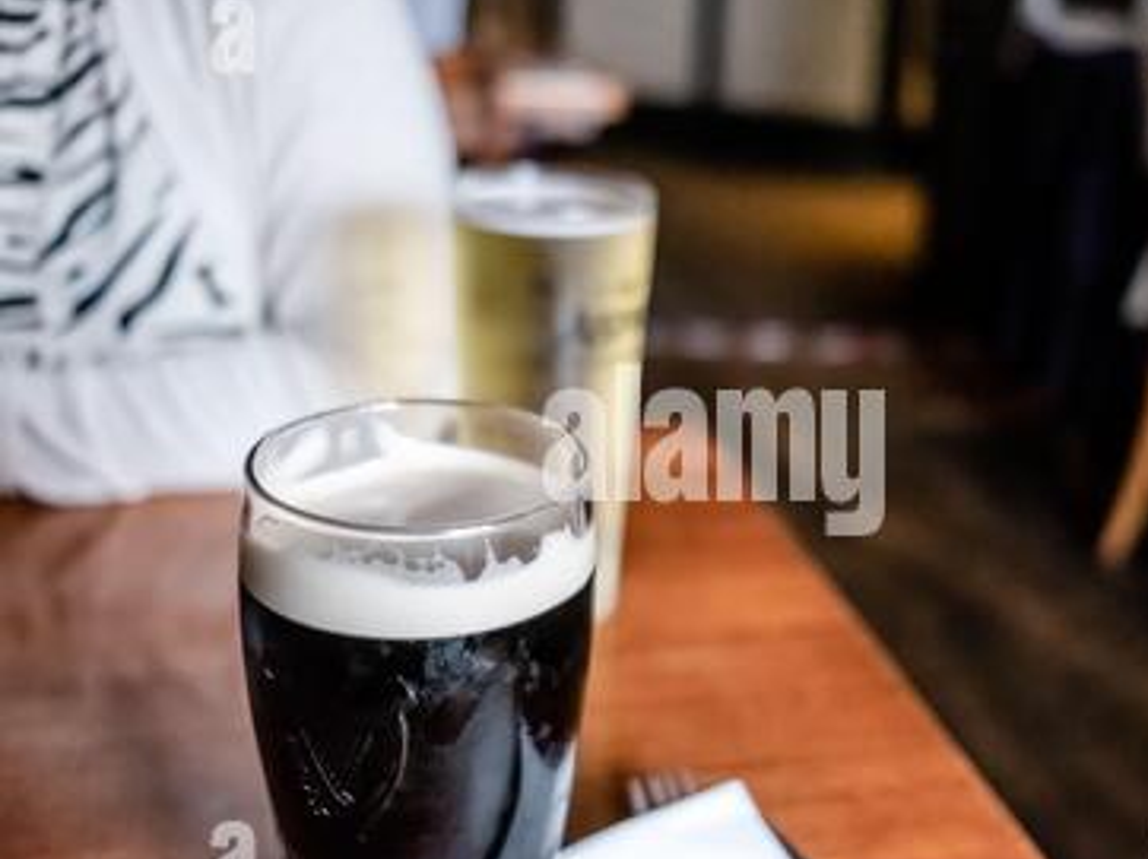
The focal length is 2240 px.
- between the beer glass at (420, 657) and the blurred glass of beer at (562, 312) which is further from camera
Use a full sentence.
- Of the beer glass at (420, 657) and the blurred glass of beer at (562, 312), the one sitting further away is the blurred glass of beer.
- How far are the beer glass at (420, 657) and the blurred glass of beer at (562, 312) from each other? Use a full sentence.
- The distance separating the beer glass at (420, 657) and the blurred glass of beer at (562, 312) is roughly 19.2 centimeters.
- How long is the blurred glass of beer at (562, 312) at its longest point? Use a full sentence.
- The estimated length of the blurred glass of beer at (562, 312) is 14.6 centimeters.
